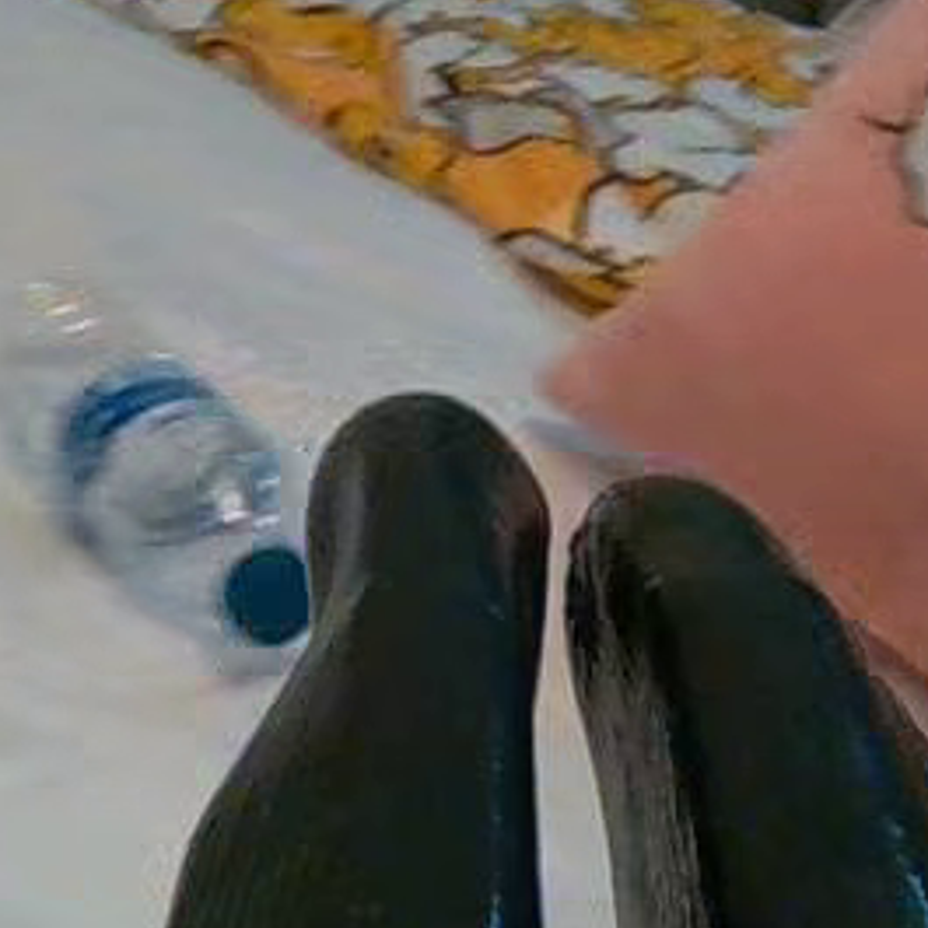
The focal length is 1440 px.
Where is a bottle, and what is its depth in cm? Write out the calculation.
Position in the image: (159, 474)
Opposite edges: (81, 545), (220, 397)
Size in the image = sqrt((220 - 81)**2 + (545 - 397)**2) = 203 px
True size ~ 6.7 cm
Depth = focal length * true size / size in the image = 1440 * 6.7 / 203 = 47.5 cm
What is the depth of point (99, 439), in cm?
46.7
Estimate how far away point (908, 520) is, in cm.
48.9
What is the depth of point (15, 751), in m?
0.392
